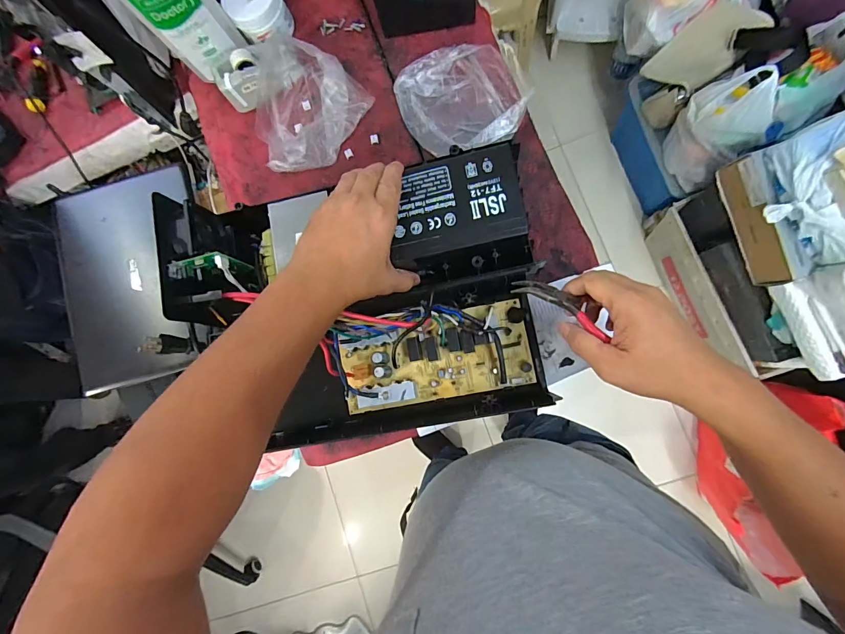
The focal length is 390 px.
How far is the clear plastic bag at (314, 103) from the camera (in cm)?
52.5
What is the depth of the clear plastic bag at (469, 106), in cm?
51.5
